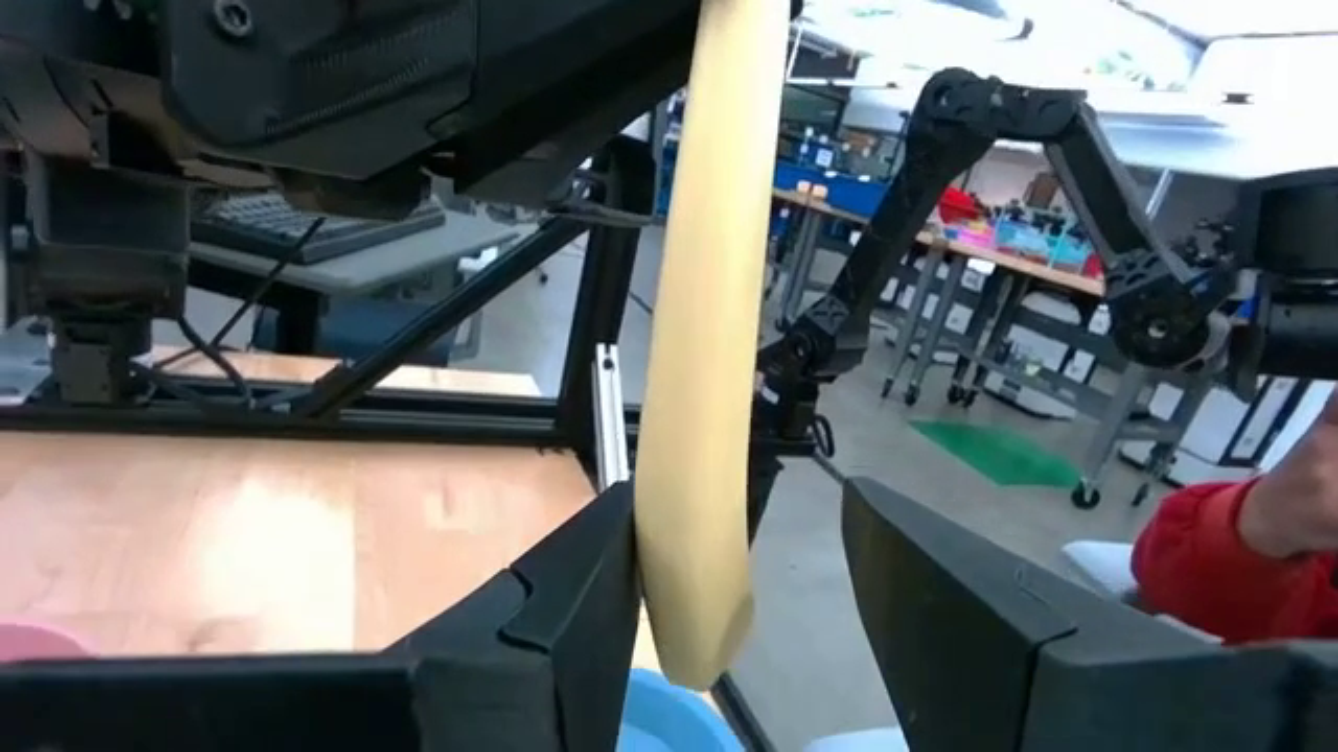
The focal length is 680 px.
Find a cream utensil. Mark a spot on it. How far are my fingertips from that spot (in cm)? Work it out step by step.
Where the fingertips would meet: pixel (737, 502), depth ≈ 11.0 cm
Cream utensil: pixel (701, 377), depth ≈ 8.8 cm
Ahead = object depth - fingertip depth = 8.8 - 11.0 = -2.2 cm
Right of the fingertips ≈ -0.7 cm
Down from the fingertips ≈ -2.0 cm
Distance = sqrt(ahead^2 + right^2 + down^2) = sqrt((-2.2)^2 + (-0.7)^2 + (-2.0)^2) = 3.1 cm
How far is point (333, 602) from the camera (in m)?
0.39
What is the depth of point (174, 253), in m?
0.47
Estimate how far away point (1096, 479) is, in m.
3.35
